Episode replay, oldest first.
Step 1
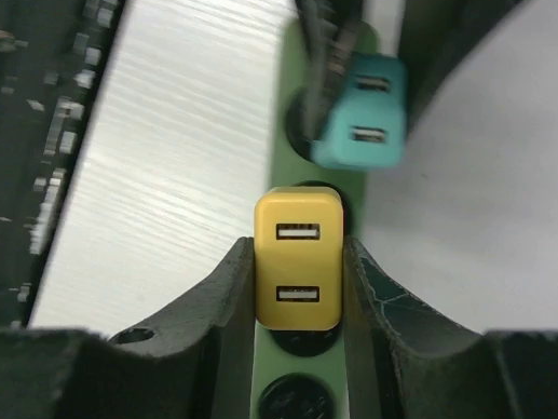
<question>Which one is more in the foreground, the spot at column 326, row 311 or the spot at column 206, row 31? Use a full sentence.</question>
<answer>Looking at the spot at column 326, row 311 and the spot at column 206, row 31, the camera sits closer to the spot at column 326, row 311.</answer>
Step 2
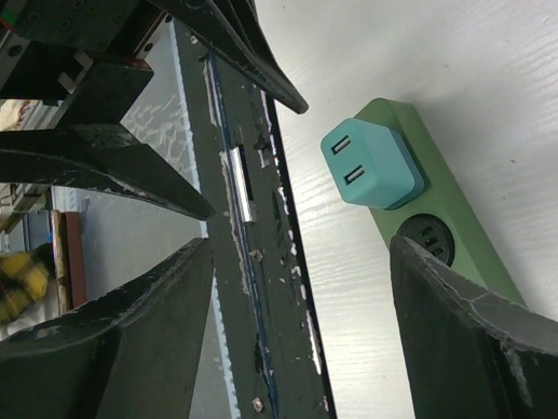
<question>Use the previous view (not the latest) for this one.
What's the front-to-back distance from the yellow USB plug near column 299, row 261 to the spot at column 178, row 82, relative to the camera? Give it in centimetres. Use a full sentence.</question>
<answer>Relative to the camera, the spot at column 178, row 82 is deeper than the yellow USB plug near column 299, row 261 by 10.9cm.</answer>
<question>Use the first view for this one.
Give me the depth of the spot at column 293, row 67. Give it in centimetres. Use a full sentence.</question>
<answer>The camera depth at the spot at column 293, row 67 is 20.8cm.</answer>
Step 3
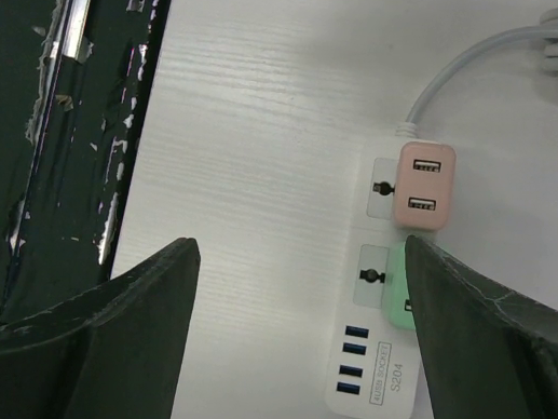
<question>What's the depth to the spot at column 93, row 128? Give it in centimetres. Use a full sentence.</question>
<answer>The camera depth at the spot at column 93, row 128 is 31.6cm.</answer>
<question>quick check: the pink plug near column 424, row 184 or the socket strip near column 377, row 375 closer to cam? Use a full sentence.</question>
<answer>From the camera's viewpoint, the closer of the pink plug near column 424, row 184 and the socket strip near column 377, row 375 is the pink plug.</answer>
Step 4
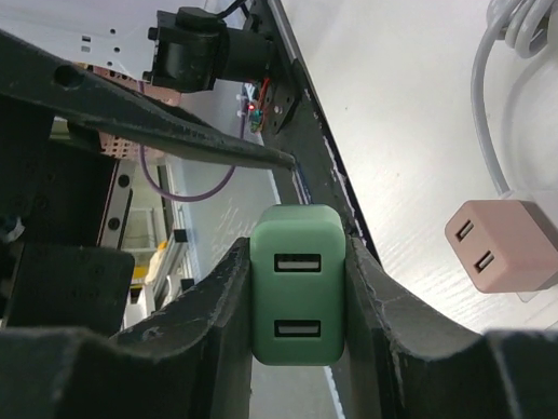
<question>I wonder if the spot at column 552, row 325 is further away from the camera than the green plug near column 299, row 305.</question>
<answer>yep</answer>
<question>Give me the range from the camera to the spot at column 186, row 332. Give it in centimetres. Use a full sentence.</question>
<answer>Judging by eye, the spot at column 186, row 332 is 7.7cm from the camera.</answer>
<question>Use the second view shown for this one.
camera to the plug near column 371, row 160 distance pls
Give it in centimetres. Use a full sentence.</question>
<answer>The distance from the camera to the plug near column 371, row 160 is 22.1cm.</answer>
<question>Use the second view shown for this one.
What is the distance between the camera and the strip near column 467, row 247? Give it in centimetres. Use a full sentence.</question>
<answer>In camera coordinates, the strip near column 467, row 247 has a depth of 23.5cm.</answer>
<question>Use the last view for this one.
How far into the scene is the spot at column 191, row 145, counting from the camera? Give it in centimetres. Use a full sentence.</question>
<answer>The z-distance from the camera to the spot at column 191, row 145 is 16.5cm.</answer>
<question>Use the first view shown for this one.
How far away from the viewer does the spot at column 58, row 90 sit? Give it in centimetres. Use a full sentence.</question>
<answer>The distance between the lens and the spot at column 58, row 90 is 24.4cm.</answer>
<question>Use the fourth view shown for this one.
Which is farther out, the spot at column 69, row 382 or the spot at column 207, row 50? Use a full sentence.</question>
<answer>Of the spot at column 69, row 382 and the spot at column 207, row 50, the one with the larger depth is the spot at column 207, row 50.</answer>
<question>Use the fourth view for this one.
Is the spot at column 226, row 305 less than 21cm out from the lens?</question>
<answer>yep</answer>
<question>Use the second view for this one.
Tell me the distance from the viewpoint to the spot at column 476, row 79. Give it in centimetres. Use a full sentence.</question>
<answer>The range from the camera to the spot at column 476, row 79 is 25.7cm.</answer>
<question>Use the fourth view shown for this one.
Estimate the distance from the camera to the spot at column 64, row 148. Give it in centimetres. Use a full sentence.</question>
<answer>The range from the camera to the spot at column 64, row 148 is 20.0cm.</answer>
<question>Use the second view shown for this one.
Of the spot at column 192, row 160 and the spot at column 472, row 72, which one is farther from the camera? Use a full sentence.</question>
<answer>Seen from the camera, of the spot at column 472, row 72 and the spot at column 192, row 160 the further one is the spot at column 192, row 160.</answer>
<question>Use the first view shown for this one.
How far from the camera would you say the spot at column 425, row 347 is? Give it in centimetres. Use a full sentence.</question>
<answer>The spot at column 425, row 347 appears at a camera distance of 6.7cm.</answer>
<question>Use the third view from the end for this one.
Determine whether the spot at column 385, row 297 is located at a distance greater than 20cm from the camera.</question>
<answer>yep</answer>
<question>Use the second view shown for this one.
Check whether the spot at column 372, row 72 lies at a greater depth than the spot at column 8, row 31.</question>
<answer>yep</answer>
